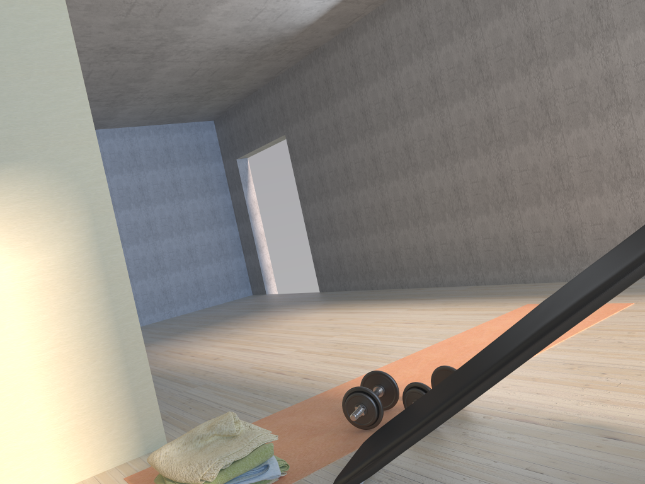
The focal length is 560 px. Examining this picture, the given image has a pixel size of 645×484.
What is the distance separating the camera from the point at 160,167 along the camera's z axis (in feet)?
26.5

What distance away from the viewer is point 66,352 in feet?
7.77

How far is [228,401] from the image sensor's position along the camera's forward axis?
306 centimetres

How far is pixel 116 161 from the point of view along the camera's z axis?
7745 millimetres

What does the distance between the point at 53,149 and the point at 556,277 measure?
3656 millimetres

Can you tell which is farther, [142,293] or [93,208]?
[142,293]

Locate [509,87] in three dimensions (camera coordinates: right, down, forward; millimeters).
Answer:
(1470, -1213, 4398)

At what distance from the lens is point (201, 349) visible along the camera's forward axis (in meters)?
4.88

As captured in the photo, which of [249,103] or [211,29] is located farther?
[249,103]

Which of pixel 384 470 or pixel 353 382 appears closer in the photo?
pixel 384 470

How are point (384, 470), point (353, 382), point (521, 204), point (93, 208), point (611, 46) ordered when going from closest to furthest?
1. point (384, 470)
2. point (93, 208)
3. point (353, 382)
4. point (611, 46)
5. point (521, 204)

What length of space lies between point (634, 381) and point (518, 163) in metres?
2.63

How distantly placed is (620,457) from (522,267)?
315 centimetres

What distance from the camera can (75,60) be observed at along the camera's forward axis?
251 centimetres

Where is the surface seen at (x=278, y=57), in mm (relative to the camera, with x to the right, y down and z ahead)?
(-494, -2058, 6220)

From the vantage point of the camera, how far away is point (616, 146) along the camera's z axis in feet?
12.5

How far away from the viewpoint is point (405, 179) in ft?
18.1

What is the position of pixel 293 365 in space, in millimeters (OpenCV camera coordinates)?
(-183, 787, 3572)

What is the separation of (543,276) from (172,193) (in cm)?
549

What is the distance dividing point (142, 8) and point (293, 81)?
2.63 m

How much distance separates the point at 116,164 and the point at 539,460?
7205 mm

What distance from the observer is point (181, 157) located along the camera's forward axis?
828cm

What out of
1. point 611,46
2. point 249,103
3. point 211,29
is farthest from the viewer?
point 249,103
